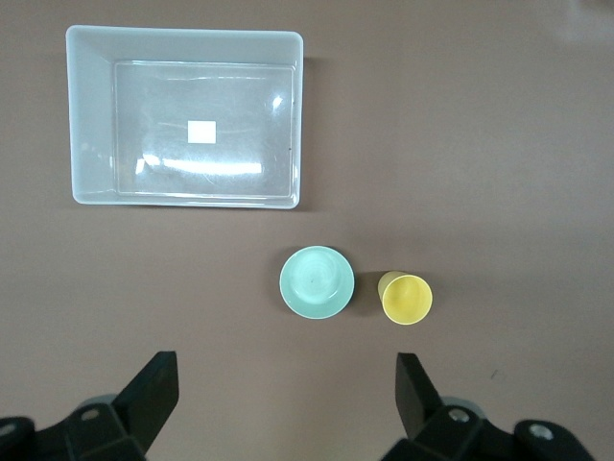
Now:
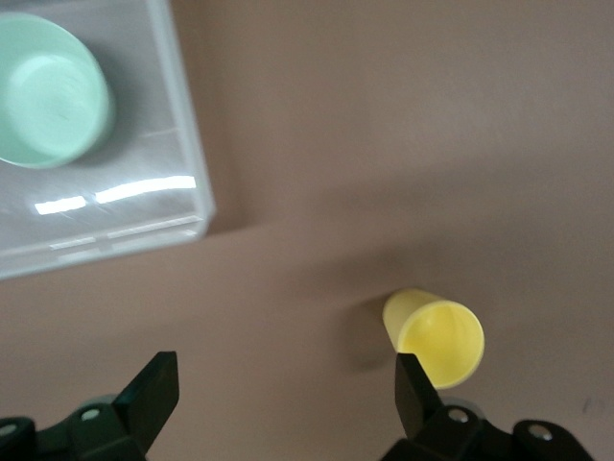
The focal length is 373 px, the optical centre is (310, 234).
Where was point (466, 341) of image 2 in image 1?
[423, 304]
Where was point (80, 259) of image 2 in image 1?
[211, 207]
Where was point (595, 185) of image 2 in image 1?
[526, 235]
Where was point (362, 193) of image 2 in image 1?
[382, 207]
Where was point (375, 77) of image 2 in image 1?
[405, 141]
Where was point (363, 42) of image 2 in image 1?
[403, 120]
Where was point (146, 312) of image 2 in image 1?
[240, 247]
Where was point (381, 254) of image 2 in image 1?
[385, 246]
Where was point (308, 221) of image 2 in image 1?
[347, 216]
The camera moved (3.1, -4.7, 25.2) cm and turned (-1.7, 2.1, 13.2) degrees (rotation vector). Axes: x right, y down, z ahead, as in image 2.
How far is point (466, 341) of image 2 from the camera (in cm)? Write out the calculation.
Match in image 1: (423, 304)
Lens distortion: small
With the camera's turn undone = (423, 304) rotated by (1.7, -2.1, -13.2) degrees = (419, 266)
Parallax in y = 266 − 341 = -75 px
Pixels from centre = 266 − 234 = 32 px
Depth = (focal length × move down − pixels from centre × move ahead) ÷ parallax = (373 × (-4.7) − 32 × 25.2) ÷ (-75) = (-1753.1 − 806.4) ÷ (-75) = -2559.5 ÷ (-75) = 34.1 cm
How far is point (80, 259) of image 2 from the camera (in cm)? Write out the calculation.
Match in image 1: (211, 207)
Lens distortion: small
With the camera's turn undone = (211, 207) rotated by (1.7, -2.1, -13.2) degrees = (191, 221)
Parallax in x = 191 − 80 = 111 px
Pixels from centre = 191 − 310 = -119 px
Depth = (focal length × move right − pixels from centre × move ahead) ÷ parallax = (373 × 3.1 − (-119) × 25.2) ÷ 111 = (1156.3 − (-2998.8)) ÷ 111 = 4155.1 ÷ 111 = 37.4 cm
